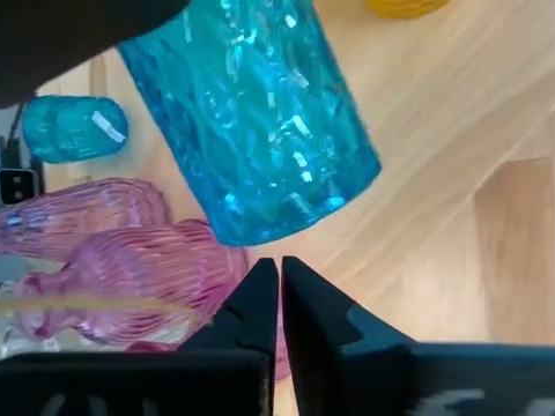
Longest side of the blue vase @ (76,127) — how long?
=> approx. 0.095m
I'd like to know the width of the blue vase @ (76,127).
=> approx. 0.060m
